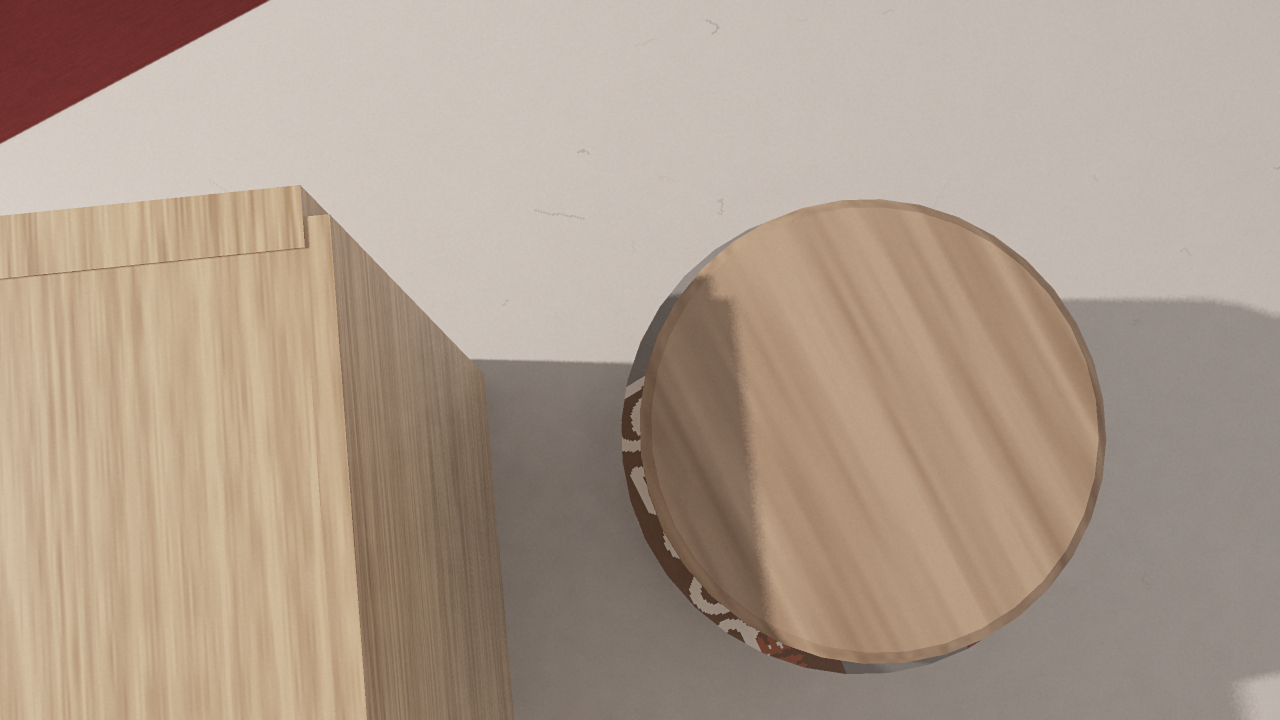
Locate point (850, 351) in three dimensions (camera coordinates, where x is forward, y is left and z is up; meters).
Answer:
(0.224, -0.036, 0.001)

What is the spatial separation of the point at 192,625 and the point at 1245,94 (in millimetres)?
305

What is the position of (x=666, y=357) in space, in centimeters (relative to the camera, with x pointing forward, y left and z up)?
(22.4, -0.5, 0.0)

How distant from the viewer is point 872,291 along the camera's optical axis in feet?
0.739

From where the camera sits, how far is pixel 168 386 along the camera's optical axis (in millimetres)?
171

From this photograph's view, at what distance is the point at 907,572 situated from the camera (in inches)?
8.60

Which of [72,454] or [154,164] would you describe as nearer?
[72,454]

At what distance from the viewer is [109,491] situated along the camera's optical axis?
0.169m

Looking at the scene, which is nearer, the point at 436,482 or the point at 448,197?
the point at 436,482

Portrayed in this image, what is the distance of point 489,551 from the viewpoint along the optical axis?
312mm

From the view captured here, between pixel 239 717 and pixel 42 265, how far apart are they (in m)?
0.065

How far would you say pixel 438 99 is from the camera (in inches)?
13.79

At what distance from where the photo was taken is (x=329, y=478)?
0.169 meters

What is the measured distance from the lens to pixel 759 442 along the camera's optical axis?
0.727 ft

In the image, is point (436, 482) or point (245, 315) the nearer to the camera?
point (245, 315)

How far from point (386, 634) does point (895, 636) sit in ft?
0.282

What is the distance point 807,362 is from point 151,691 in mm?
116
